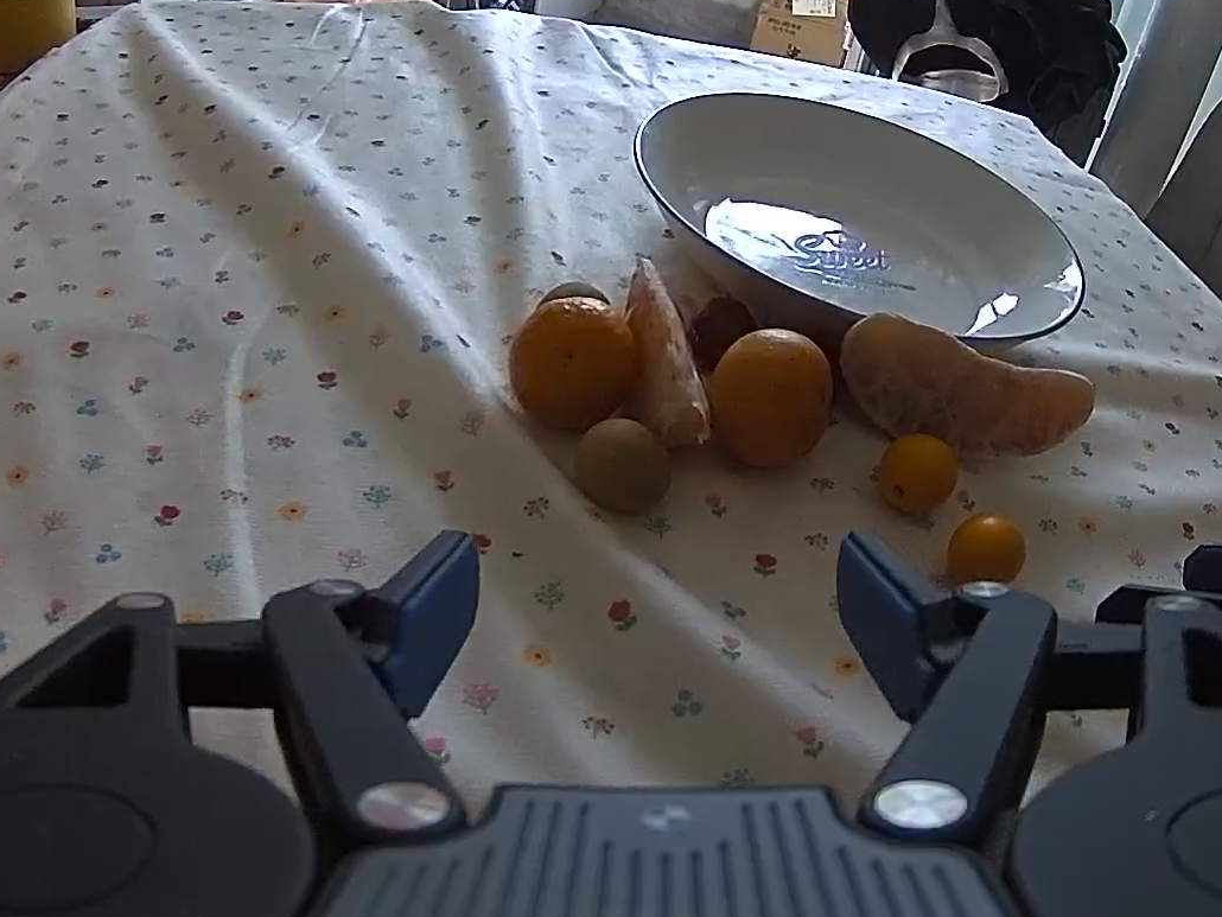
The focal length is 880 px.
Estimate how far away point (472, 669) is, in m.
0.197
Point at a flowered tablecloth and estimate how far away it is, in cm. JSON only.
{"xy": [141, 318], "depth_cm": 26.3}
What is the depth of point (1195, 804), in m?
0.053
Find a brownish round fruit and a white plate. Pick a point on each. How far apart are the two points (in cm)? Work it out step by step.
Brownish round fruit: at (623, 463), depth ≈ 24.1 cm
White plate: at (1062, 247), depth ≈ 37.6 cm
Gap in the image plane ≈ 20.9 cm
Depth gap = 37.6 - 24.1 = 13.5 cm
Total distance = √(gap in the image plane² + depth gap²) = √(20.9² + 13.5²) = 24.9 cm
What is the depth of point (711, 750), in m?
0.191
